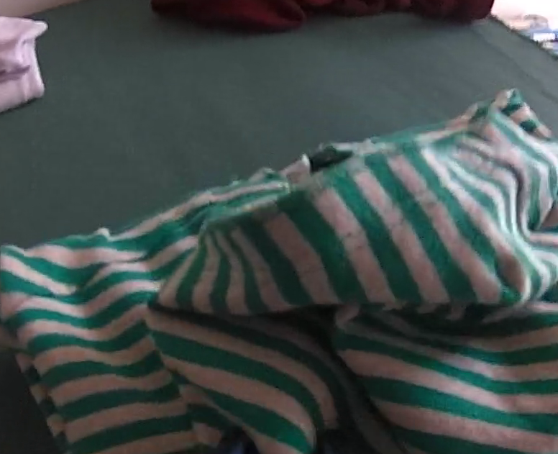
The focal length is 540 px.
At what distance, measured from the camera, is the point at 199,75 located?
439 millimetres

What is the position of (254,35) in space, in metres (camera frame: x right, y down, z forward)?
(-0.025, -0.188, 0.499)

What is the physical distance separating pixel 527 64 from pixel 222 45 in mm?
307

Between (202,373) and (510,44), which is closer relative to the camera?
(202,373)

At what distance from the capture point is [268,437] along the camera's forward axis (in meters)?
0.127

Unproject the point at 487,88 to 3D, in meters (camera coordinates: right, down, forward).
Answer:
(0.184, -0.130, 0.446)

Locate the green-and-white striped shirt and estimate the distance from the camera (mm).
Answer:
(349, 293), 142 mm

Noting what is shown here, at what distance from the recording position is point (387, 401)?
139mm

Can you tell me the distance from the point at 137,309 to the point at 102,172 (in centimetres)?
18.6

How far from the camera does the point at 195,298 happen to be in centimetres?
14.6

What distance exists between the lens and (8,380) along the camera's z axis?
0.227 m

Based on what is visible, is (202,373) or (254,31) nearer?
(202,373)

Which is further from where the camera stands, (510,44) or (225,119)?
(510,44)

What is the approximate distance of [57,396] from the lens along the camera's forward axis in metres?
0.164

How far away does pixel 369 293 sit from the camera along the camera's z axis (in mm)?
141

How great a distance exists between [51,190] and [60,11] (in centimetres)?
36.1

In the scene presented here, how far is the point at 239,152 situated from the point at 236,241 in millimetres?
220

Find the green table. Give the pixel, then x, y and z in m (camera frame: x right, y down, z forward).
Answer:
[206,70], at (-0.063, -0.136, 0.446)

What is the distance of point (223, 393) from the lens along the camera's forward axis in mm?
137
